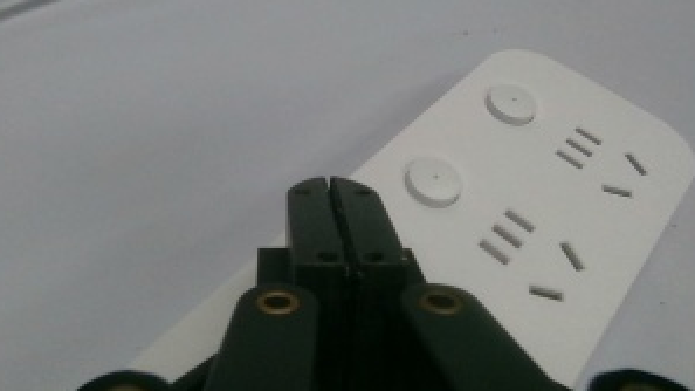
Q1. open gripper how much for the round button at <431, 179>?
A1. Roughly 1.5 cm.

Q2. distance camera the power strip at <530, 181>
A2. It's about 13.5 cm away.

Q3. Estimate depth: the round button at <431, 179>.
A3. I'd estimate 13.0 cm.

